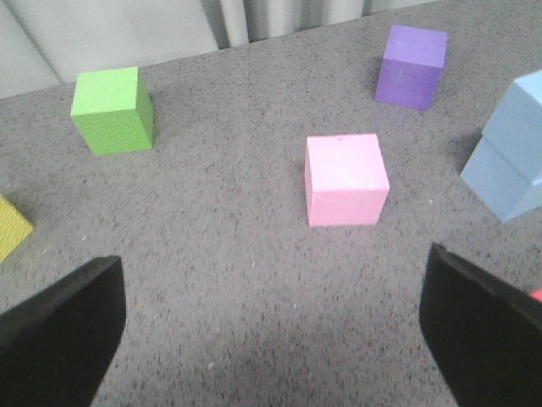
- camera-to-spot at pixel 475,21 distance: 55.3 centimeters
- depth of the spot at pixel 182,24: 49.7 centimeters
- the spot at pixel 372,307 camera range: 33.8 centimeters
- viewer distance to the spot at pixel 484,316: 7.7 centimeters
